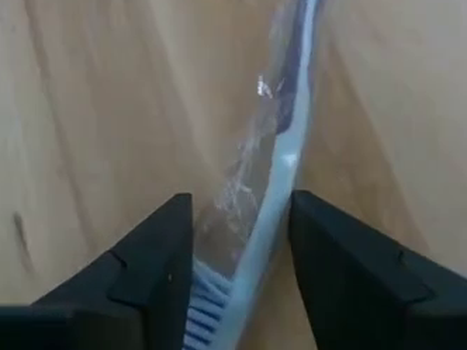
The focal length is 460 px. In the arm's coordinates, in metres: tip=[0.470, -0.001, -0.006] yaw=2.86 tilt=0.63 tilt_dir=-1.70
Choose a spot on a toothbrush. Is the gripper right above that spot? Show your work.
Toothbrush: pixel (293, 137)
Where the gripper would land: (246, 204)
Offset right in the image ≈ 0.013 m
Offset up in the image ≈ 0.016 m
Image right, in the arm's axes = (cos(yaw), sin(yaw)) = (cos(2.86), sin(2.86)) = (-0.961, 0.278)
Image up, in the arm's axes = (-sin(yaw), cos(yaw)) = (-0.278, -0.961)
Move = offset right × image right + offset up × image up = 0.013 × (-0.961, 0.278) + 0.016 × (-0.278, -0.961) = (-0.017, -0.012) m
Target = tip + move = (0.470, -0.001) + (-0.017, -0.012) = (0.453, -0.013) m
Length of the move = √((-0.017)² + (-0.012)²) = 0.021 m
Lined up (within 0.02 m)? 0.021 ≥ 0.02, so no
